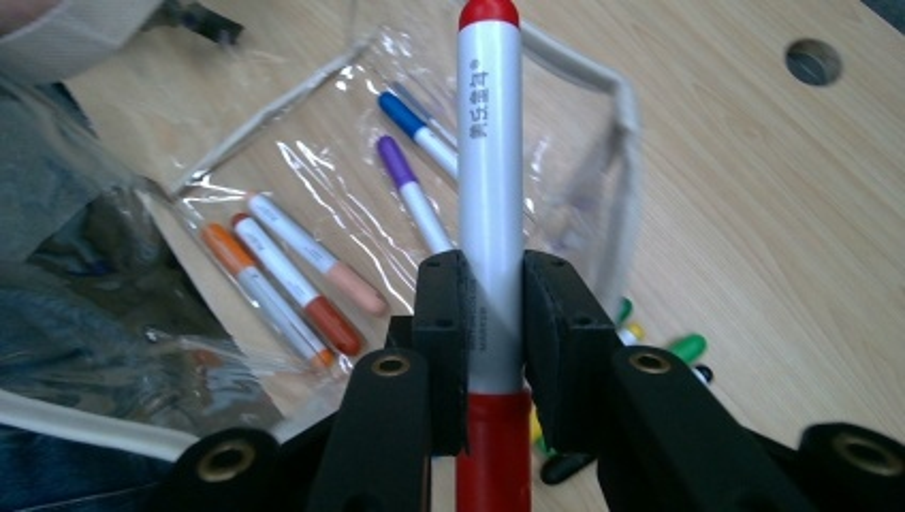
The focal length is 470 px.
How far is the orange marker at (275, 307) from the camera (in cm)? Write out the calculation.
True size ≈ 13.3 cm
Endpoints: (206, 226), (325, 366)
Apparent size = √((325 − 206)² + (366 − 226)²) = 184 px
Depth = focal length × true size / apparent size = 470 × 13.3 / 184 = 34.0 cm
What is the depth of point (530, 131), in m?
0.373
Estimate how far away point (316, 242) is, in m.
0.336
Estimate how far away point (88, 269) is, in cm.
33.7
